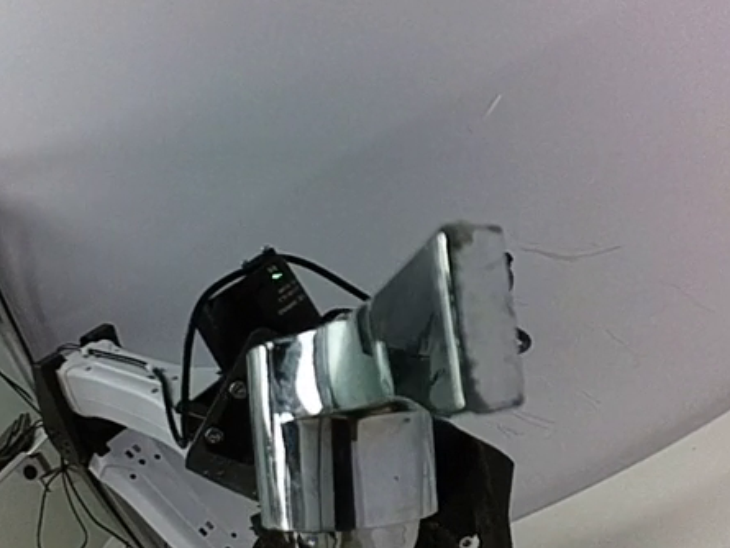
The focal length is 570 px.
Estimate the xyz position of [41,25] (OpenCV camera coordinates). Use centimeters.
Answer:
(-42.1, -32.5, 60.7)

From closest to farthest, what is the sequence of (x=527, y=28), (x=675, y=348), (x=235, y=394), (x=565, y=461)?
1. (x=235, y=394)
2. (x=527, y=28)
3. (x=675, y=348)
4. (x=565, y=461)

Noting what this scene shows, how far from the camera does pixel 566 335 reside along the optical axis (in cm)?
61.0

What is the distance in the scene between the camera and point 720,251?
57.0 cm

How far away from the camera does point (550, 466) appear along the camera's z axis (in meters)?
0.641

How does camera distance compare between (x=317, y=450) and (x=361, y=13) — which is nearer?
(x=317, y=450)

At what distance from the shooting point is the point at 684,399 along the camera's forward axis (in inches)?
23.85

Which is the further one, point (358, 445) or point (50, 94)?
point (50, 94)

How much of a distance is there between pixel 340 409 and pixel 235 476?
0.139m

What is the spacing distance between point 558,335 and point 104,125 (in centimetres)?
59.1

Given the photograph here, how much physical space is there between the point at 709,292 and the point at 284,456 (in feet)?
2.132

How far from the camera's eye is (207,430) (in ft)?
0.693

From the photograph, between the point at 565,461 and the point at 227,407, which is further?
the point at 565,461

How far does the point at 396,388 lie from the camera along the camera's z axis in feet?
0.254

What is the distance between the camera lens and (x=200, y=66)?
23.52 inches

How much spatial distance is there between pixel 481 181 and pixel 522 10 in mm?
194

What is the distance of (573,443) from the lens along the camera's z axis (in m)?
0.632

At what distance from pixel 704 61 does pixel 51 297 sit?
86.2cm

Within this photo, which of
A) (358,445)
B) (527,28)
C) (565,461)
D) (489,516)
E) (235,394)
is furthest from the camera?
(565,461)

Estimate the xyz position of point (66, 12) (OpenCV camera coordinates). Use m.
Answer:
(-0.380, -0.334, 0.600)

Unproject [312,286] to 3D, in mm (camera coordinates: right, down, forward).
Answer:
(-59, 14, 632)

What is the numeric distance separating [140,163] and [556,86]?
18.97 inches

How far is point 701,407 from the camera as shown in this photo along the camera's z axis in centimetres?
60.5
